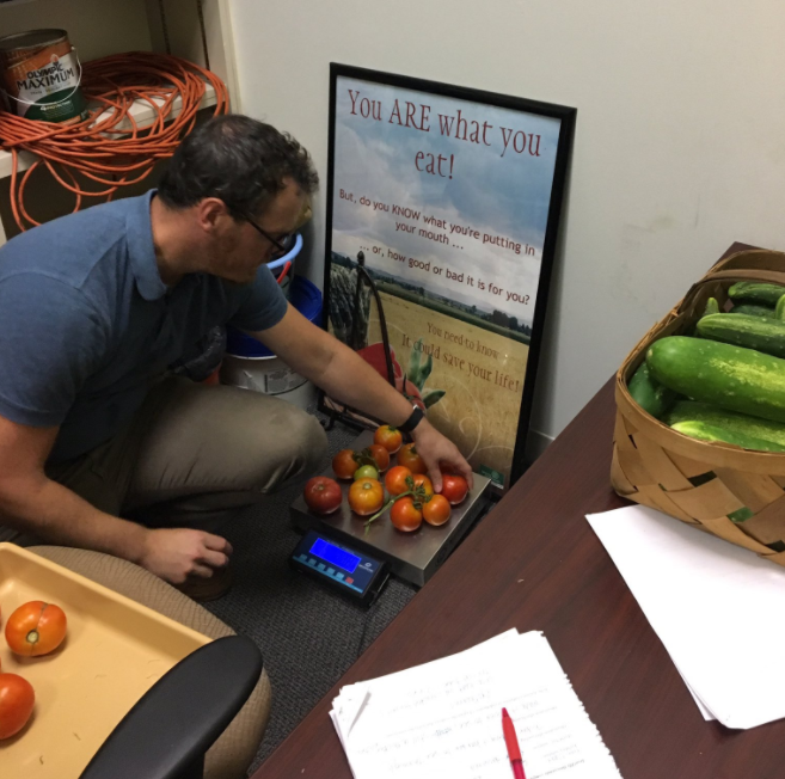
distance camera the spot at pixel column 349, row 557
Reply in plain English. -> Seen from the camera, the spot at pixel column 349, row 557 lies at a depth of 6.7 ft.
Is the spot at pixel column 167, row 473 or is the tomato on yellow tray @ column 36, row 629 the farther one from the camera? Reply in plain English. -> Checking the spot at pixel column 167, row 473 against the tomato on yellow tray @ column 36, row 629, the farther from the camera turns out to be the spot at pixel column 167, row 473.
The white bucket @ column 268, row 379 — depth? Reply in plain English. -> From where the picture was taken, the white bucket @ column 268, row 379 is about 7.6 ft away.
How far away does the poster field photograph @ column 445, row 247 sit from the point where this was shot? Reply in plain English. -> From where the picture was taken, the poster field photograph @ column 445, row 247 is about 6.9 ft away.
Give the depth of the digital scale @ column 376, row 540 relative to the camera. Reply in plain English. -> The z-distance from the camera to the digital scale @ column 376, row 540 is 6.7 ft.
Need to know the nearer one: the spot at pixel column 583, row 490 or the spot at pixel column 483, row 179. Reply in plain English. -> Looking at the spot at pixel column 583, row 490 and the spot at pixel column 483, row 179, the camera sits closer to the spot at pixel column 583, row 490.
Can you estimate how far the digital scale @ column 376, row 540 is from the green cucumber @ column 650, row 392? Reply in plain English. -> The real-world distance between the green cucumber @ column 650, row 392 and the digital scale @ column 376, row 540 is approximately 2.8 ft.
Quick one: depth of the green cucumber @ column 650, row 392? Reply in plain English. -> The depth of the green cucumber @ column 650, row 392 is 4.4 ft.
